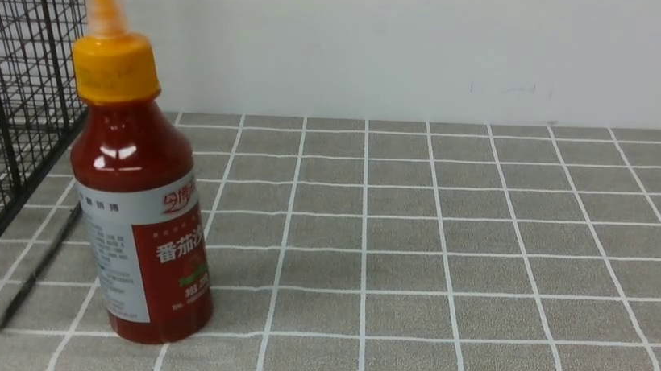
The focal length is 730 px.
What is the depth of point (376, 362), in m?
0.38
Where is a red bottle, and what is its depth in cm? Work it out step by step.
Pixel: (130, 151)
Endpoints: (72, 167), (188, 141)
Size in the image = √((188 − 72)² + (167 − 141)²) = 119 px
Actual size ≈ 5.1 cm
Depth = focal length × actual size ÷ size in the image = 730 × 5.1 ÷ 119 = 31.3 cm
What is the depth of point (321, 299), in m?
0.42
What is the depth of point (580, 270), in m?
0.46
